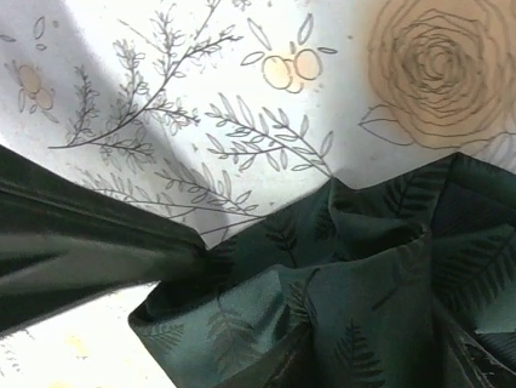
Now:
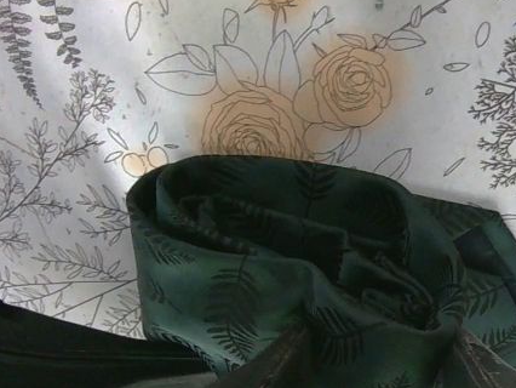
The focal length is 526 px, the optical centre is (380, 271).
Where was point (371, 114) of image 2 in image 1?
out of view
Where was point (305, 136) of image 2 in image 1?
out of view
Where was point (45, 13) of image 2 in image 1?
out of view
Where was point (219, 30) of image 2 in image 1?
out of view
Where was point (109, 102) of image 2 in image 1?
out of view
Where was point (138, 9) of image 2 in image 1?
out of view
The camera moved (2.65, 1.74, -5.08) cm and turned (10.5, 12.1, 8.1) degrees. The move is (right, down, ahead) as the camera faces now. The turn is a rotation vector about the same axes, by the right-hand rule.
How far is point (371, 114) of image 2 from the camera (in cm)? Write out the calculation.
Match in image 1: out of view, so can't triangulate
Depth ≈ 17.6 cm
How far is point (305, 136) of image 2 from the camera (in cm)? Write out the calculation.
Match in image 1: out of view, so can't triangulate
Depth ≈ 18.2 cm
